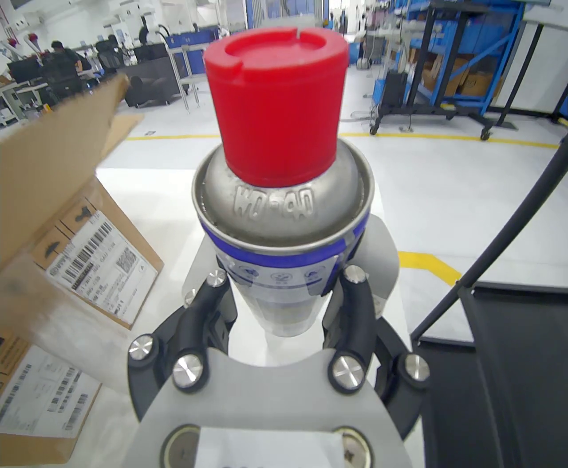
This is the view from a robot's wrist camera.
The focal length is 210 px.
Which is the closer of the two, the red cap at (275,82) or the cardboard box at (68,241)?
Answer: The red cap.
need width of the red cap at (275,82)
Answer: About 31 millimeters.
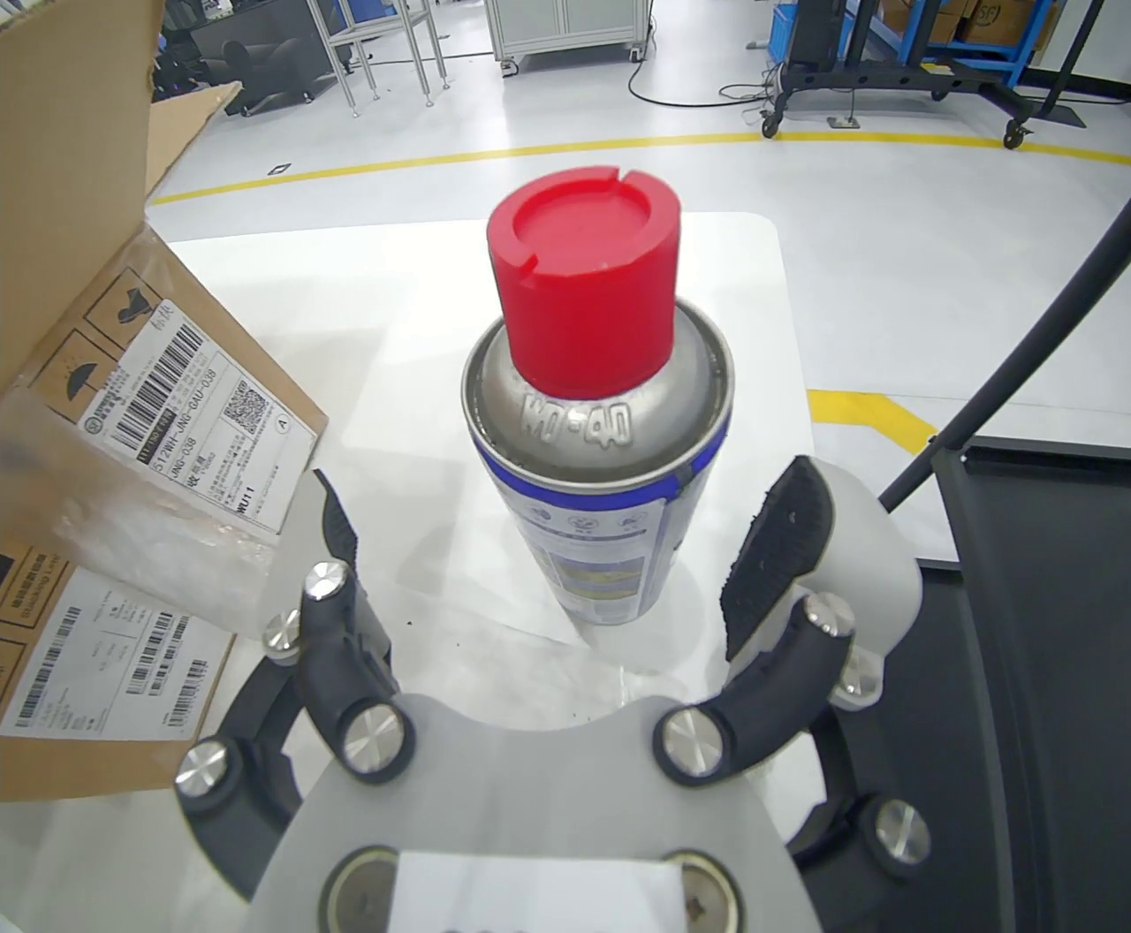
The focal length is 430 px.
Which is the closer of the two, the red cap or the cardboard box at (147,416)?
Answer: The red cap.
